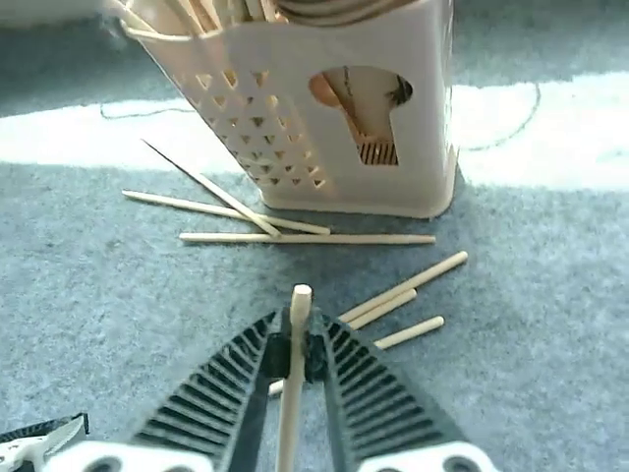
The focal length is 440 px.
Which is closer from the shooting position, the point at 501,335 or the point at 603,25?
the point at 501,335

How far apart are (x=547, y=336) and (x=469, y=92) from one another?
18.7 cm

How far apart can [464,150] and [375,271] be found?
10.9 centimetres

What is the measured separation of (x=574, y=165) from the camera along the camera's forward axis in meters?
0.288

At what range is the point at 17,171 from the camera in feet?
1.441

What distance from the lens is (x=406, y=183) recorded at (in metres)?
0.271

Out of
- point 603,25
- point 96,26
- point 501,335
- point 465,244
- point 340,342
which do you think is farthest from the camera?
point 96,26

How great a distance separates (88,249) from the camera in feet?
1.210

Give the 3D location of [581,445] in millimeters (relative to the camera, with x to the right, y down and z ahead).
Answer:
(129, 106, 223)

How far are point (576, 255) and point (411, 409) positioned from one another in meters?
0.220

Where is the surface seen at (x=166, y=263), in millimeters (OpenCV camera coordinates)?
(-123, 21, 342)

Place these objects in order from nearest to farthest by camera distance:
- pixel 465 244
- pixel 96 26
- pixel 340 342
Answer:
pixel 340 342 → pixel 465 244 → pixel 96 26

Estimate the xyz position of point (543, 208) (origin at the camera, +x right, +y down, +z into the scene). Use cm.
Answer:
(13.8, -1.7, 28.1)

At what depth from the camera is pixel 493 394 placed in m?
0.243

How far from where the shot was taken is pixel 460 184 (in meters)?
0.305

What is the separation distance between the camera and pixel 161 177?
0.383m

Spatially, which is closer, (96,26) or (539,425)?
(539,425)

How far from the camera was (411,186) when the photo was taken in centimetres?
27.2

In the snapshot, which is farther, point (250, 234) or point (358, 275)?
point (250, 234)

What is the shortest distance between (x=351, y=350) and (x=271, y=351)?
0.021 metres

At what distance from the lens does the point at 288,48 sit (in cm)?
18.8

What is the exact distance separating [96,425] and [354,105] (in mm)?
266

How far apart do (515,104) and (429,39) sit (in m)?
0.172
